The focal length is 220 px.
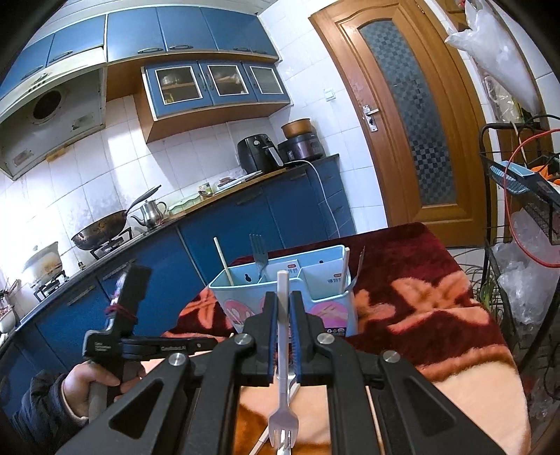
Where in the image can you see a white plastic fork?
[282,385]

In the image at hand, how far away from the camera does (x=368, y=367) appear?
2.56 inches

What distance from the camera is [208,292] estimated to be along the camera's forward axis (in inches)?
20.55

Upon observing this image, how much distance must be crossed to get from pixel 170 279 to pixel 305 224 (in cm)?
82.1

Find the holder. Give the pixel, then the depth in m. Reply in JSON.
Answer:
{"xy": [257, 294], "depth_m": 0.260}

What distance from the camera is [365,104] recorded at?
3.504 ft

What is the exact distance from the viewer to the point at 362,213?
1.60 metres

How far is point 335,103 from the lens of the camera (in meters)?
1.27

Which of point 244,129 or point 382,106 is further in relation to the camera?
point 244,129

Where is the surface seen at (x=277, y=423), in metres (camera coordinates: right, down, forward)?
(-0.002, 0.144, 0.127)

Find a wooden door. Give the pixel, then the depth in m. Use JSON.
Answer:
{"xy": [403, 123], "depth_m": 1.002}

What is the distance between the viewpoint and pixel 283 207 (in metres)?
1.15

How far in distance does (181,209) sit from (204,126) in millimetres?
654

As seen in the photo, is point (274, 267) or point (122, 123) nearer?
point (274, 267)

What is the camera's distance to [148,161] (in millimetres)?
1081

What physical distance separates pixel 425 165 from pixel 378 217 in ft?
1.88

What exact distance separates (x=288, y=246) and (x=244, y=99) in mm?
1008

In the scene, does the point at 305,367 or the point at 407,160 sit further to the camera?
the point at 407,160

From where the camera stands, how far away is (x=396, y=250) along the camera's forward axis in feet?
1.29

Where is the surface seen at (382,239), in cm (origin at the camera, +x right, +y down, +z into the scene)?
(23.5, -0.8, 45.8)
